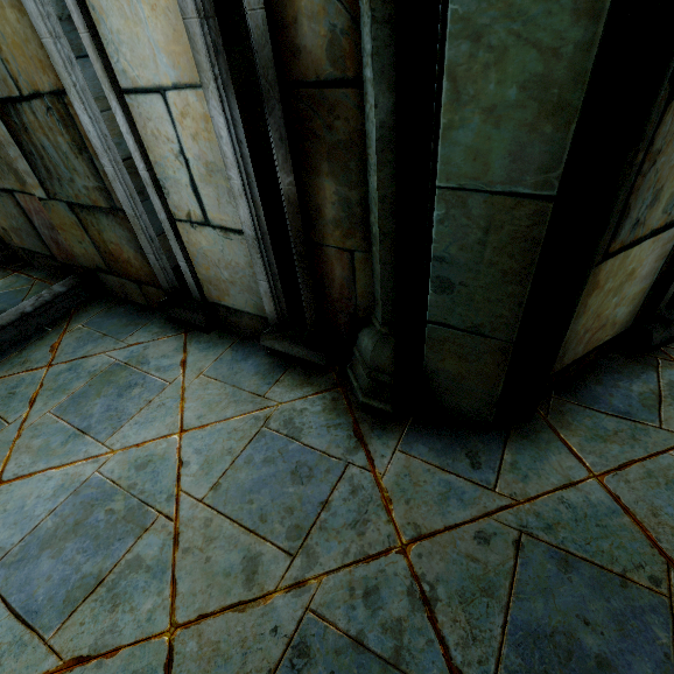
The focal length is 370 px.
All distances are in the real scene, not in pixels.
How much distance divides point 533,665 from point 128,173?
2956mm

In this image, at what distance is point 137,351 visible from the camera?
270cm

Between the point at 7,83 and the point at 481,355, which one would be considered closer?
the point at 481,355

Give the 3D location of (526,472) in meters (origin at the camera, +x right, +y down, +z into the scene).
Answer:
(0.88, 0.64, 1.70)

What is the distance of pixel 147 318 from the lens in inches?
118

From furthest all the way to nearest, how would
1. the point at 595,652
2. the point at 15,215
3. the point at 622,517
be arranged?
the point at 15,215
the point at 622,517
the point at 595,652

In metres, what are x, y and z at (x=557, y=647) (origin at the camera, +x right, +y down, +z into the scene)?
(0.75, 1.06, 1.23)

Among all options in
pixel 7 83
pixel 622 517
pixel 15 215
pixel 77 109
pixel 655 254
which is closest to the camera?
pixel 622 517

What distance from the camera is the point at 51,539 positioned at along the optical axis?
5.62ft

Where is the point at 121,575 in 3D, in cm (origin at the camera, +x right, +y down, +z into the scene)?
(-90, 100, 156)

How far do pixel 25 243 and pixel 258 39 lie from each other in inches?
138

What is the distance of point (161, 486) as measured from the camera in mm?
1857

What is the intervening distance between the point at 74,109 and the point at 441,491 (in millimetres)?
2770

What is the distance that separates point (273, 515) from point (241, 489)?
22 centimetres

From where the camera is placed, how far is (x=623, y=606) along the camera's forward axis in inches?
50.8

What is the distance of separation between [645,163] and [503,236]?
556mm

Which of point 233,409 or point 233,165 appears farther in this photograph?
point 233,409

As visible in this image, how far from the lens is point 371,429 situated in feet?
6.49

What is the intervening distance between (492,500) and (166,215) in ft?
7.51

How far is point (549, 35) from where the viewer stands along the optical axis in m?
0.91

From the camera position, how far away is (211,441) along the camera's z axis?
203 centimetres

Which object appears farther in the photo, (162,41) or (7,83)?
(7,83)

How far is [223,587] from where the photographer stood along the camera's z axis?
1485mm
